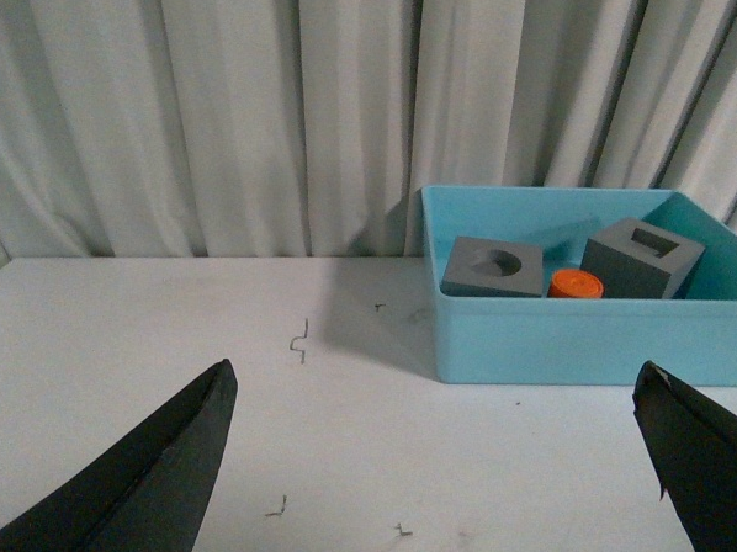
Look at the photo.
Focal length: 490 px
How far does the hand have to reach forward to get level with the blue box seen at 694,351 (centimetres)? 25.5
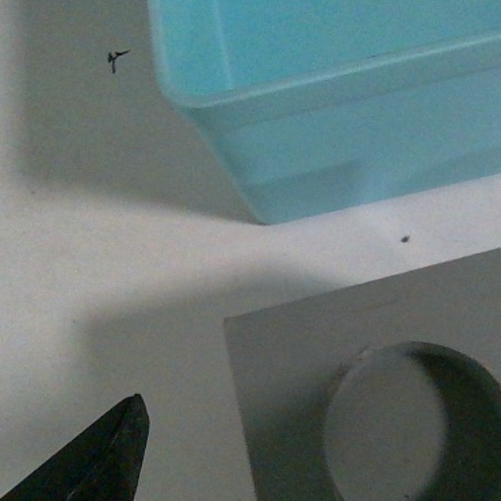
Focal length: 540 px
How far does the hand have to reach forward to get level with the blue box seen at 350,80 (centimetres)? 8.6
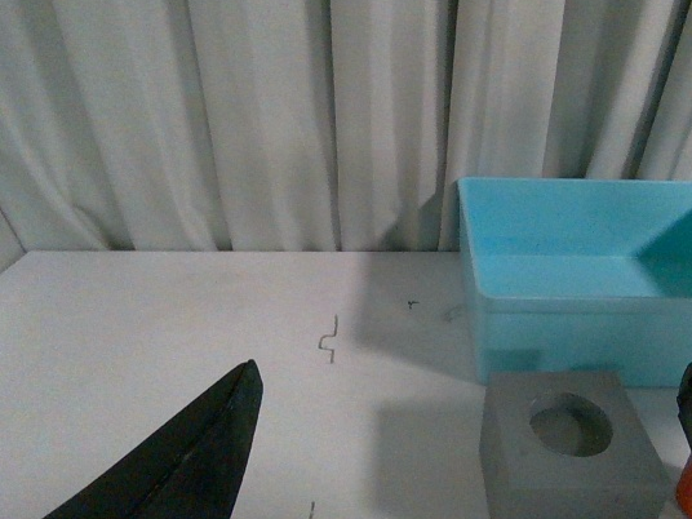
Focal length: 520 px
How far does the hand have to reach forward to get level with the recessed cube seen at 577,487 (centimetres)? 10.1
